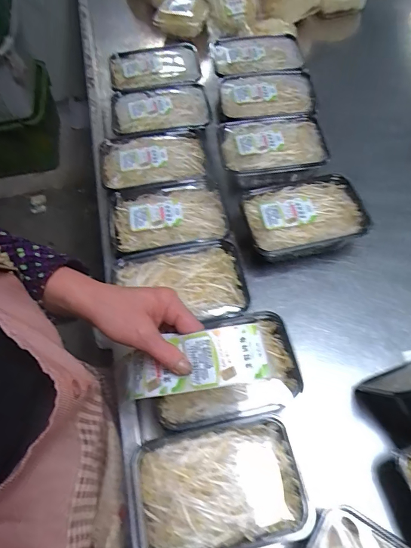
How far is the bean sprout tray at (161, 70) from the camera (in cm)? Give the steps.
Edges: (110, 74), (199, 61)
Real size ≈ 18.1 cm
Size in the image = √((199 - 110)² + (74 - 61)²) = 90 px
Focal length ≈ 390 px
Depth = focal length × real size / size in the image = 390 × 18.1 / 90 = 78.4 cm
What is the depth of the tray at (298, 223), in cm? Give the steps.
Edges: (248, 229), (363, 206)
Real size ≈ 18.7 cm
Size in the image = √((363 - 248)² + (229 - 206)²) = 117 px
Depth = focal length × real size / size in the image = 390 × 18.7 / 117 = 62.3 cm
